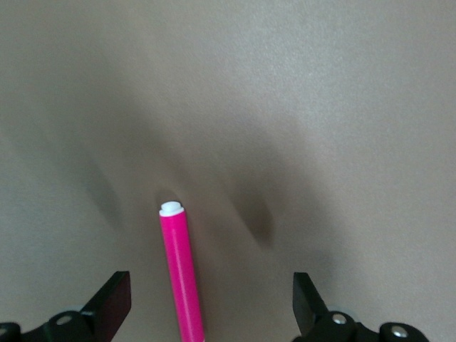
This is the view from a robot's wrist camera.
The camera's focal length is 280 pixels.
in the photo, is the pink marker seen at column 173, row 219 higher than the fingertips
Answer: Yes.
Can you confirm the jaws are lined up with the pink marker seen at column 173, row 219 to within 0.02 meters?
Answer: No.
